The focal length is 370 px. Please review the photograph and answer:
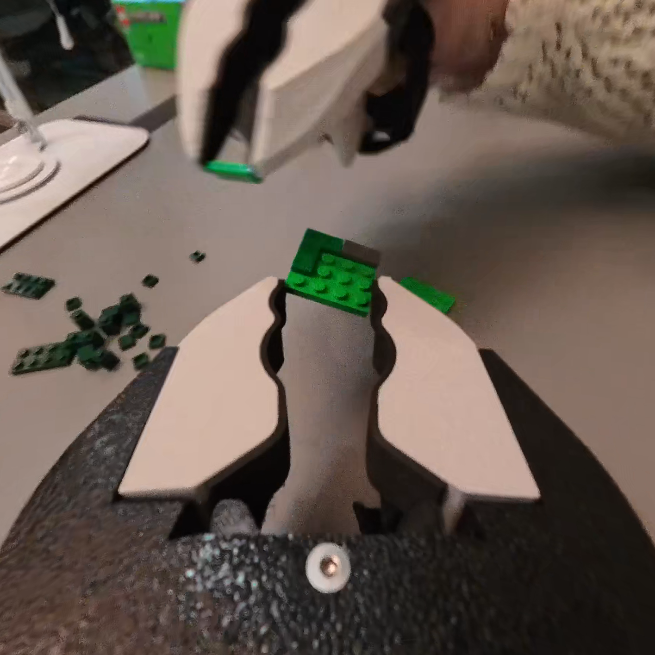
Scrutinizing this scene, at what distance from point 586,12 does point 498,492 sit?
0.230 m

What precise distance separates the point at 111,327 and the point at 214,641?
0.206 meters

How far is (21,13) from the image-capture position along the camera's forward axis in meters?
2.050

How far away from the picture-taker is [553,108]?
0.210m

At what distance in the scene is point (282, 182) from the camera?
0.300 meters

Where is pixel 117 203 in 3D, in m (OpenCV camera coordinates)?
(-0.177, -0.105, 0.306)

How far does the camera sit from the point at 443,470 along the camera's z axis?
6.7cm

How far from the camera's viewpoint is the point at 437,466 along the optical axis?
6.8 cm

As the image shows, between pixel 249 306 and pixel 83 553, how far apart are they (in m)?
0.067

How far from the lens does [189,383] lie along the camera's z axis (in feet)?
0.273

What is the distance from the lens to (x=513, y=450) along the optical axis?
0.071 meters

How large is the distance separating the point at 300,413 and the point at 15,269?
0.243 meters

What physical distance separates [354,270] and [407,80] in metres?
0.074

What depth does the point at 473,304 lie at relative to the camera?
0.207 metres

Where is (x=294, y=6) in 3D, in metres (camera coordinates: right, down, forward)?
(-0.012, -0.116, 0.128)

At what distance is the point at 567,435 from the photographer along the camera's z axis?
0.074 m

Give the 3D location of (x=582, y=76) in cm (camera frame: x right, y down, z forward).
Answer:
(13.2, -13.1, 18.9)

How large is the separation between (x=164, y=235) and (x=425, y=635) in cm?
28.2
